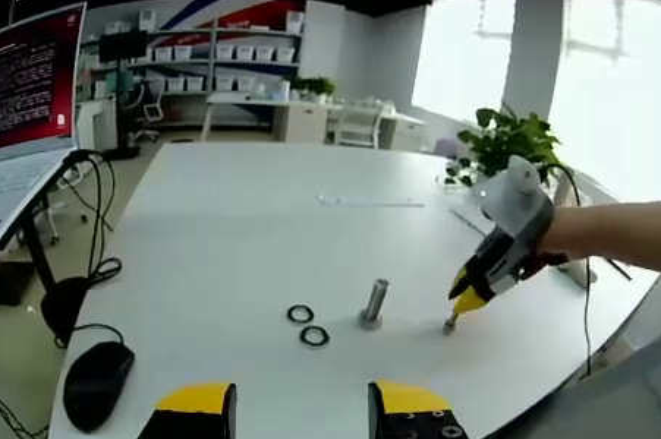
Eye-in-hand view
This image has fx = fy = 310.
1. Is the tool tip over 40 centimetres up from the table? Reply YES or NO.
NO.
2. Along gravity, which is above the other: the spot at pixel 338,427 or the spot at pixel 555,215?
The spot at pixel 555,215.
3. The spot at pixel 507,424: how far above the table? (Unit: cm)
0.0 centimetres.
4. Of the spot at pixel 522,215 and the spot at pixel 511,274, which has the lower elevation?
The spot at pixel 511,274.
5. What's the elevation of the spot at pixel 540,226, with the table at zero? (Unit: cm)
19.6 centimetres.
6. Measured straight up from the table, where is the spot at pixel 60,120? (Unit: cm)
23.0 centimetres.
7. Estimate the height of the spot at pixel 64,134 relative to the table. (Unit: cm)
20.6 centimetres.
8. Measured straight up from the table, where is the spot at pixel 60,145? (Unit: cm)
19.0 centimetres.
